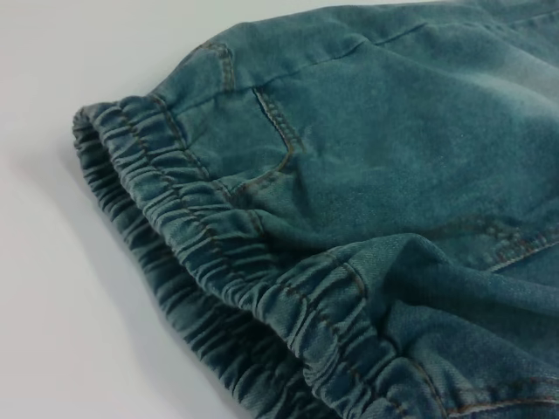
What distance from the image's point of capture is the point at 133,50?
33.7 centimetres

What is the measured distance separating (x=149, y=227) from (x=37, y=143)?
0.270 feet

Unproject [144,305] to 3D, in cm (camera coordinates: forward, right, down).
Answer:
(22.7, -5.5, 4.0)

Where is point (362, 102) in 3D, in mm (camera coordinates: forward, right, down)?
(333, 56, -68)

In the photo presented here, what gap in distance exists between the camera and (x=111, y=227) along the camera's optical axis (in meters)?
0.249

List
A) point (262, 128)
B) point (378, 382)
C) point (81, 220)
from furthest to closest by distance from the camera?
point (262, 128)
point (81, 220)
point (378, 382)

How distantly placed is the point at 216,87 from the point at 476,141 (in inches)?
6.09

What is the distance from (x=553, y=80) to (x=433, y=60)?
89mm

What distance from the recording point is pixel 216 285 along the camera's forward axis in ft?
0.714

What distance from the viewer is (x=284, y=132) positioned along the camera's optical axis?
11.88 inches

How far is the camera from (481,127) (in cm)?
32.4

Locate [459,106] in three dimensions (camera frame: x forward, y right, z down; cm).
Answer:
(33.3, 11.6, -6.5)

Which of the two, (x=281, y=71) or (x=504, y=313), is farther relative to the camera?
(x=281, y=71)

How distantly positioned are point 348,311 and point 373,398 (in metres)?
0.033

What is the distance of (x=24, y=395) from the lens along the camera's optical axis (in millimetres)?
195

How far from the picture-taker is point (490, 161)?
1.006 feet

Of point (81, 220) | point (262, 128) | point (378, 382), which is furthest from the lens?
point (262, 128)

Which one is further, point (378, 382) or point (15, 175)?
point (15, 175)

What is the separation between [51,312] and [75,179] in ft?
0.241

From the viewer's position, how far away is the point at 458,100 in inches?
13.27

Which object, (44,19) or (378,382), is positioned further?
(44,19)

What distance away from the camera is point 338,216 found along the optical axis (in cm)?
26.3

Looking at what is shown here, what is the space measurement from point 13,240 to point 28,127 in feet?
0.239
